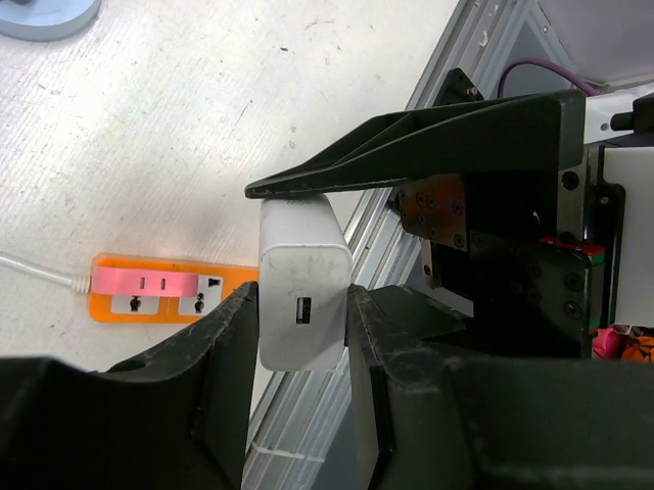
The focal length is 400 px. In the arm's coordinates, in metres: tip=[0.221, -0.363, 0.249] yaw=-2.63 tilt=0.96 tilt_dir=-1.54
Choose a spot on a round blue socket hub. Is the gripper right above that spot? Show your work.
Round blue socket hub: pixel (37, 19)
Where the gripper would land: (304, 293)
Offset right in the image: about -0.084 m
Offset up in the image: about 0.156 m
Image right, in the arm's axes = (cos(yaw), sin(yaw)) = (cos(-2.63), sin(-2.63)) = (-0.872, -0.490)
Image up, in the arm's axes = (-sin(yaw), cos(yaw)) = (0.490, -0.872)
Move = offset right * image right + offset up * image up = -0.084 * (-0.872, -0.490) + 0.156 * (0.490, -0.872) = (0.150, -0.095) m
Target = tip + move = (0.221, -0.363) + (0.150, -0.095) = (0.371, -0.458) m
Length of the move = sqrt(0.150^2 + (-0.095)^2) = 0.178 m
Lined up (within 0.02 m)? 0.178 >= 0.02, so no
